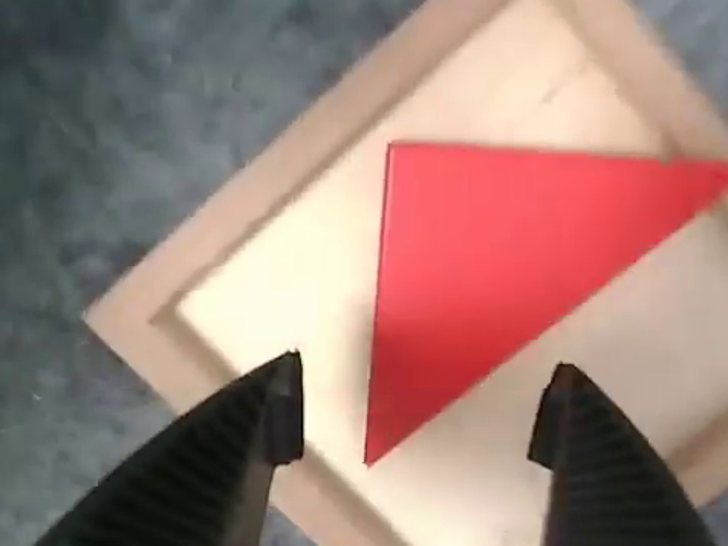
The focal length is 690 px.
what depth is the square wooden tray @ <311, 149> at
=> Around 0.135 m.
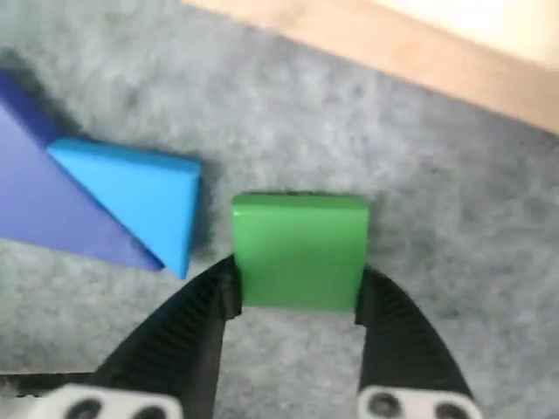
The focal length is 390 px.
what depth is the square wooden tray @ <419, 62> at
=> Around 0.078 m.
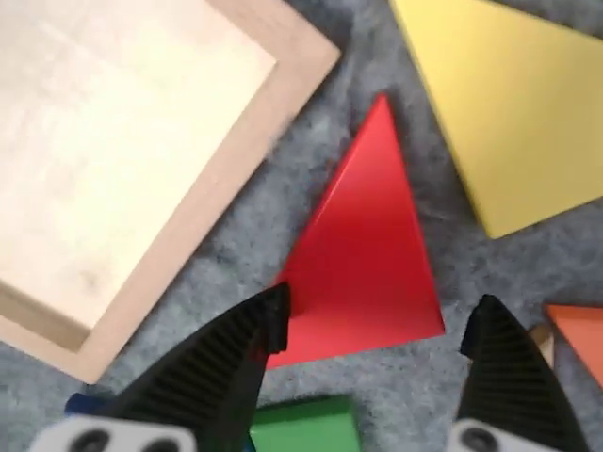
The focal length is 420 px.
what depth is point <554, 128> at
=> Around 0.095 m.
